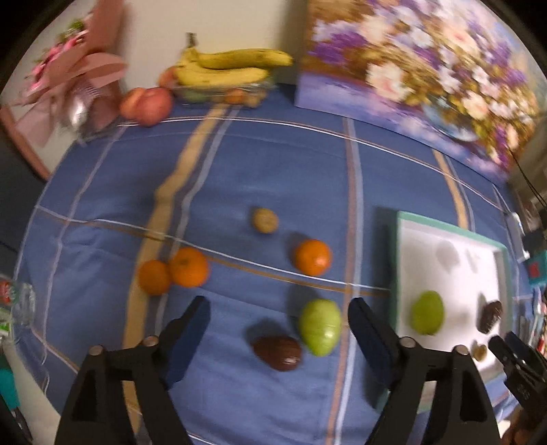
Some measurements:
Prompt: How wide is the small brown fruit at 264,220, so I know how far to open the claw?
Response: Something like 2.7 cm.

Prompt: Need the farther of the small brown fruit at 264,220 and the dark brown avocado from the camera.
Response: The small brown fruit.

Prompt: From this vantage point, how far off is the red apple?
Response: Looks like 25.5 cm.

Prompt: i need the depth for the green fruit at 320,327
Response: It's roughly 16.3 cm from the lens.

